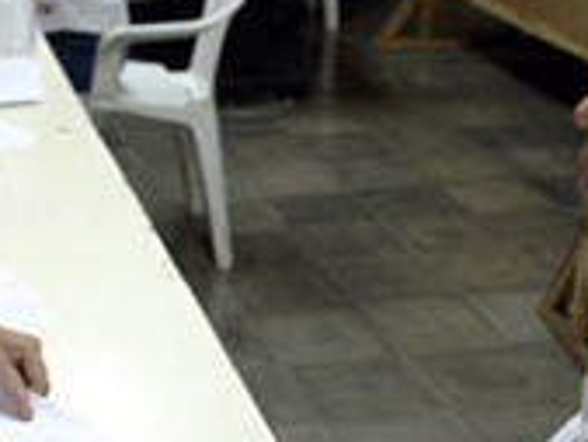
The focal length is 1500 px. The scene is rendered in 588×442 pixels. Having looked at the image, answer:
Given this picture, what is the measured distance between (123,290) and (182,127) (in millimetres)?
2218

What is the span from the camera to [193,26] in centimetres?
352

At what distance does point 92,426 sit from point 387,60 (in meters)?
4.79

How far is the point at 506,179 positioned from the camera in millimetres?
4548

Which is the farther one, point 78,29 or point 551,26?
point 551,26

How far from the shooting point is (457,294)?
3.65 metres

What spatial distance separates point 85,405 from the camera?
140 centimetres

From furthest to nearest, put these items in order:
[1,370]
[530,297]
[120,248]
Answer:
[530,297], [120,248], [1,370]

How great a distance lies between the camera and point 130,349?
152cm

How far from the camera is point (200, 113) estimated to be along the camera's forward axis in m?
3.64

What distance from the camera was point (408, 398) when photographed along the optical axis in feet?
10.1

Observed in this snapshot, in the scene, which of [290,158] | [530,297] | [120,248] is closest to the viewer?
[120,248]

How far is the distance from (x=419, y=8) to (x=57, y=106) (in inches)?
176

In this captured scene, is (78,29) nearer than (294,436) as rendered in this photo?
No

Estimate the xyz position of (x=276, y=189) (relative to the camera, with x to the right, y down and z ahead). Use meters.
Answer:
(-0.05, -0.09, 4.42)

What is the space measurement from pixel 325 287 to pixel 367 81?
85.0 inches

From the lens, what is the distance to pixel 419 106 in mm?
5369

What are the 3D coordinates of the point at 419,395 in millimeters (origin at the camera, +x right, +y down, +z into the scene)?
(250, 352, 3102)

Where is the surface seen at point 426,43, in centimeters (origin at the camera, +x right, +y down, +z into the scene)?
(53, -72, 622)

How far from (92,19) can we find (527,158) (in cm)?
153

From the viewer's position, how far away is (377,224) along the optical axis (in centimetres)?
414

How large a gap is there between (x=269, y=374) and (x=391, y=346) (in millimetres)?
305

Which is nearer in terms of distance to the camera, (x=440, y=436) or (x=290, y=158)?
(x=440, y=436)
